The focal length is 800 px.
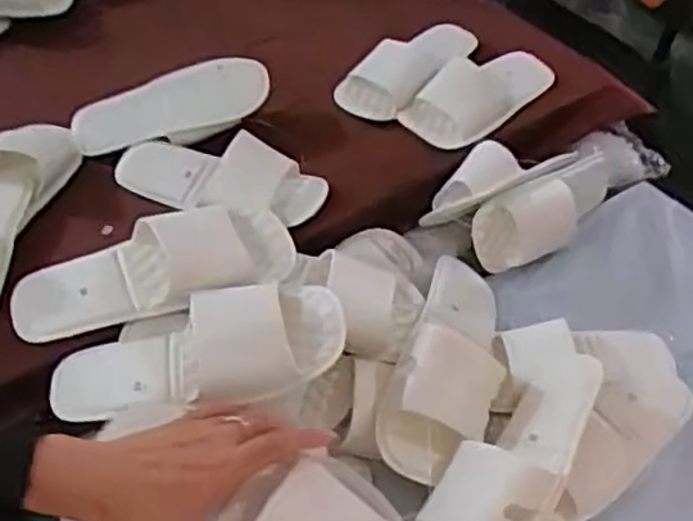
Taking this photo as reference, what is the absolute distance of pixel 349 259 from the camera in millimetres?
860

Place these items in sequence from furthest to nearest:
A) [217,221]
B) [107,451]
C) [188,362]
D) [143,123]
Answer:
[143,123] → [217,221] → [188,362] → [107,451]

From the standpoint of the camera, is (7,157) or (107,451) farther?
(7,157)

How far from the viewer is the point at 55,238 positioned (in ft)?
2.824

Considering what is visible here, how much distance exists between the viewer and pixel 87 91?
103.3 centimetres

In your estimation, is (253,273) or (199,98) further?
(199,98)

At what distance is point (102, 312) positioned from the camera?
2.617ft

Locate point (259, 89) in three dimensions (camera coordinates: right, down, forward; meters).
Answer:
(-0.100, -0.199, 0.943)

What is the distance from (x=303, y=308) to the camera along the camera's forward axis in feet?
2.526

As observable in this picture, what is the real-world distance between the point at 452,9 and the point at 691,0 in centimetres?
79.3

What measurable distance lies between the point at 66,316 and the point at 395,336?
327 mm

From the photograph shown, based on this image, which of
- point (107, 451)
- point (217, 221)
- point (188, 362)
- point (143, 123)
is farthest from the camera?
point (143, 123)

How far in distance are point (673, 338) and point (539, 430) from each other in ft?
0.793

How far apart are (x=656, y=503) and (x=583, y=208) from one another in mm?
373

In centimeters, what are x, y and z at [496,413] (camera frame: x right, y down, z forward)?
(15.5, 15.9, 82.3)

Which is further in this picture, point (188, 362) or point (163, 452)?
point (188, 362)

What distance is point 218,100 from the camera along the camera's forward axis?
96.2cm

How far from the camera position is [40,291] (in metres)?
0.798

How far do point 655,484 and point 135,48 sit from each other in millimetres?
824

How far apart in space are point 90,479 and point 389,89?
0.679 metres

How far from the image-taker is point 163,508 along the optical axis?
465mm

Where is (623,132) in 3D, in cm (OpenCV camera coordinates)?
(37.3, -17.2, 107.3)

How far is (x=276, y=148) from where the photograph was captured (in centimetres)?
91.6
